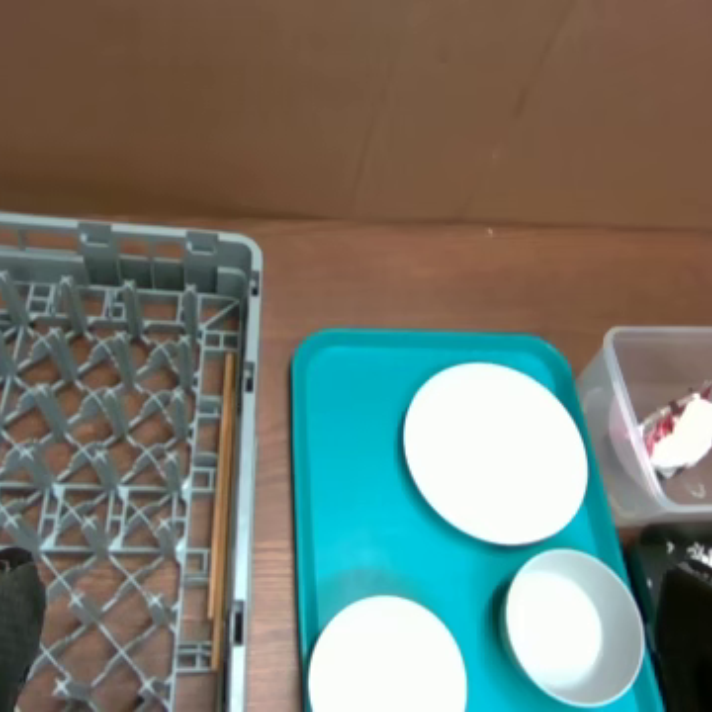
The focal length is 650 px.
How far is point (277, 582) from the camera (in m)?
0.543
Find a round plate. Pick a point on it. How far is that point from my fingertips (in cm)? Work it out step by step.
Where the fingertips would meet: at (346, 585), depth ≈ 9.5 cm
Round plate: at (493, 442), depth ≈ 64.0 cm
Ahead = object depth − fingertip depth = 64.0 − 9.5 = 54.5 cm
Right of the fingertips ≈ 14.1 cm
Down from the fingertips ≈ 5.0 cm
Straight-line distance = √(ahead² + right² + down²) = √(54.5² + 14.1² + 5.0²) = 56.5 cm
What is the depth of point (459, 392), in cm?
65.0
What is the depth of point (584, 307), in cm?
76.4
